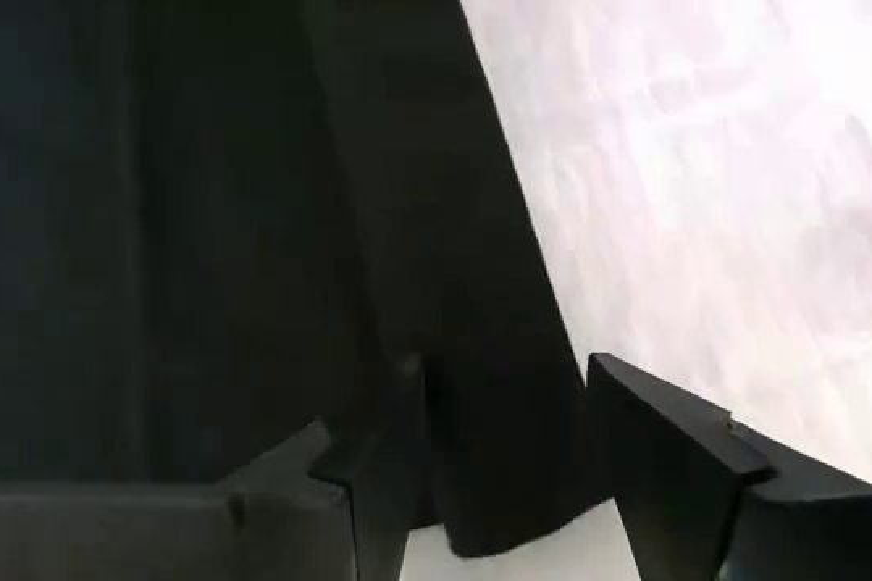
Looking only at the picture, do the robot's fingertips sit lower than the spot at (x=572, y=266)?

Yes.

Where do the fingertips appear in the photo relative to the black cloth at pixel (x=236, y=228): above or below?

Below.

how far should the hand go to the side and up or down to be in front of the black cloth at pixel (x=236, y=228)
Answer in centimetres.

7.3 cm to the left and 2.4 cm up.

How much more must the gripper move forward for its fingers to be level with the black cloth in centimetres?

4.5 cm.

